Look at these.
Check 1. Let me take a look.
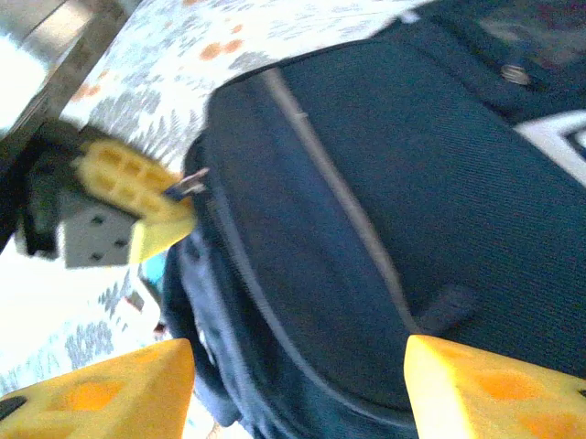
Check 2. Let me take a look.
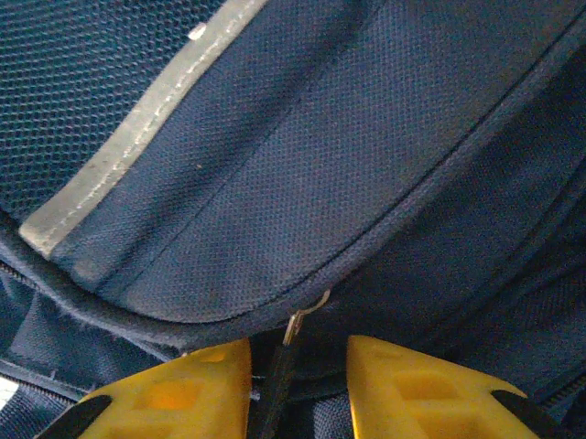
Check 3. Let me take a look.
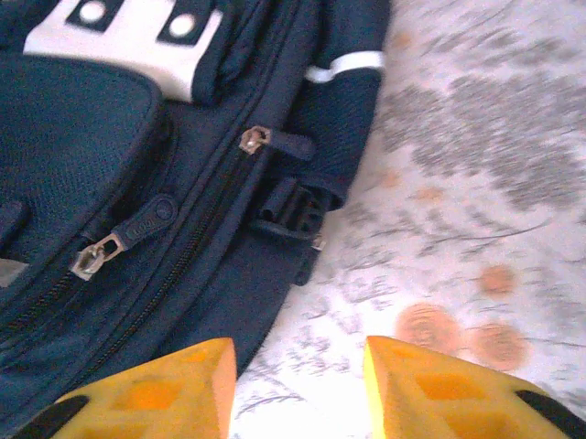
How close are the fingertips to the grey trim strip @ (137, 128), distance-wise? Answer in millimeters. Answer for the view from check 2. 68 millimetres
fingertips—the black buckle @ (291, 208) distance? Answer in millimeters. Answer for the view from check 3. 101 millimetres
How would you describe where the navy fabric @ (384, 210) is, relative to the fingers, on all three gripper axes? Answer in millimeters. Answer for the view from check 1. right by 43 millimetres, up by 1 millimetre and forward by 91 millimetres
